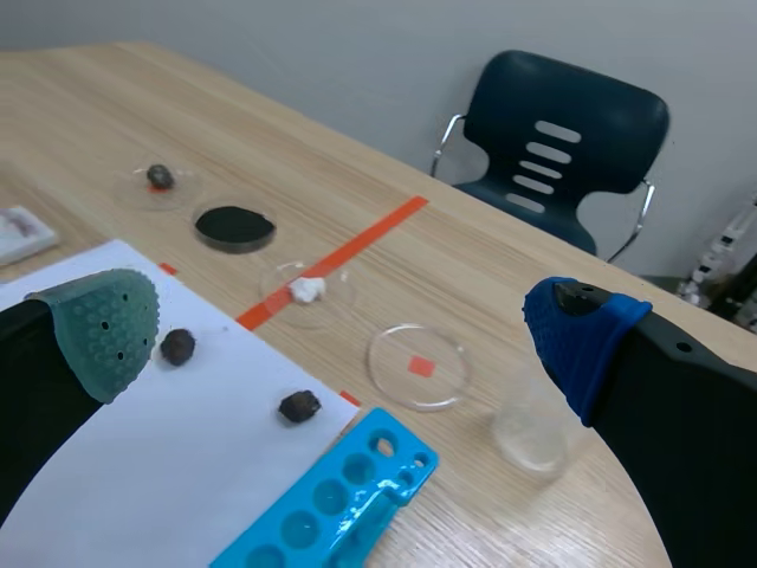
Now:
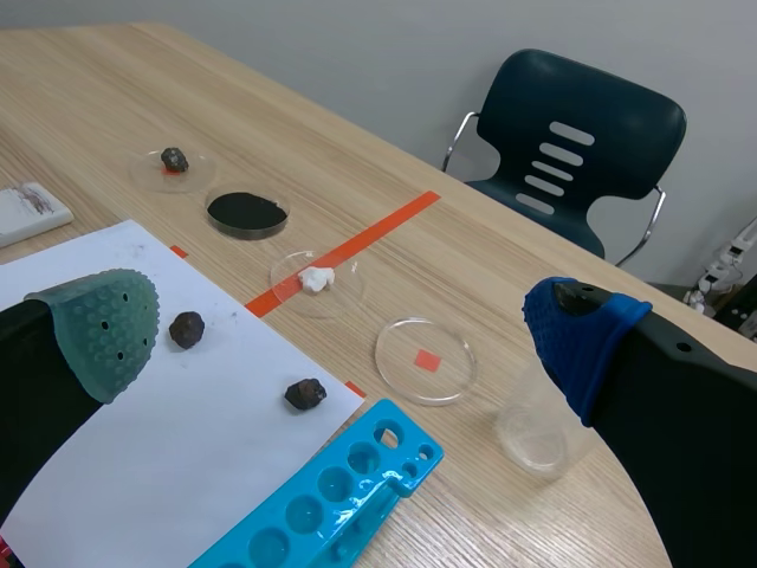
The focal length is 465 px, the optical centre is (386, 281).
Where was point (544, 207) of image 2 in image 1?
[534, 206]
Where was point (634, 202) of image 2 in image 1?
[623, 197]
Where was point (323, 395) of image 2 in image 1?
[317, 407]
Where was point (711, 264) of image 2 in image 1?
[703, 255]
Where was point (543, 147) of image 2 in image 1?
[530, 146]
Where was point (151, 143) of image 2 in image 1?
[137, 162]
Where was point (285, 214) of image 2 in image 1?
[273, 226]
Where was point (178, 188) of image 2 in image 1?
[164, 206]
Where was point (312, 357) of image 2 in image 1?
[305, 369]
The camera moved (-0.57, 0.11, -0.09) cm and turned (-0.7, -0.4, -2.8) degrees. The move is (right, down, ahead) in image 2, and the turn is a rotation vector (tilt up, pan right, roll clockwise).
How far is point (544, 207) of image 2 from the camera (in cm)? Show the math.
In image 1: (534, 206)
Lens distortion: small
With the camera's turn undone = (534, 206) rotated by (0.7, 0.4, 2.8) degrees = (542, 207)
Disparity in x = 542 - 544 = -2 px, too small to triangulate
Depth ≈ 130.9 cm
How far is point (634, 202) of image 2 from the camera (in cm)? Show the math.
In image 1: (623, 197)
Lens distortion: small
With the camera's turn undone = (623, 197) rotated by (0.7, 0.4, 2.8) degrees = (632, 203)
Disparity in x = 632 - 634 = -2 px, too small to triangulate
Depth ≈ 152.8 cm
